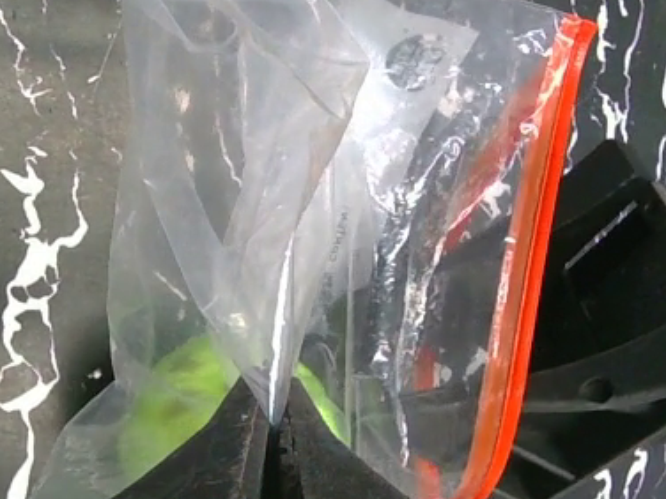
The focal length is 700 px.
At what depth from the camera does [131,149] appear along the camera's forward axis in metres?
0.233

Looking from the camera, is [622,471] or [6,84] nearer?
[6,84]

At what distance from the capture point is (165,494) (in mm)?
78

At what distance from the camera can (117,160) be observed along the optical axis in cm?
23.4

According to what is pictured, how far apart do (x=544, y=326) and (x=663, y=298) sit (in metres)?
0.040

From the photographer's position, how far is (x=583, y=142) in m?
0.388

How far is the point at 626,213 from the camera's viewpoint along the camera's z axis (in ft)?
0.802

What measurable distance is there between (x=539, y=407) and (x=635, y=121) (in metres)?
0.253

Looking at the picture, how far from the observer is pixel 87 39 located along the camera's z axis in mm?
225

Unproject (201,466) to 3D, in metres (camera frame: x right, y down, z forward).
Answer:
(-0.017, 0.028, 0.088)

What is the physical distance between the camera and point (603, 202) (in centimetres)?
24.3

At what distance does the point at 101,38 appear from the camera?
0.748 feet

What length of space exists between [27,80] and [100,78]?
2.4cm

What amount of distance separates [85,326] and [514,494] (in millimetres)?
163

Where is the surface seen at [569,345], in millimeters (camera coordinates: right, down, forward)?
(81, 33, 243)

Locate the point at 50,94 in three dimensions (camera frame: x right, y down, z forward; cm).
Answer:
(-9.0, -5.0, 21.9)

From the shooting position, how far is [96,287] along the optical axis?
0.764 feet

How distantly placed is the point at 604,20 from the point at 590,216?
18.9 centimetres

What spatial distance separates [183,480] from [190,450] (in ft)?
0.038
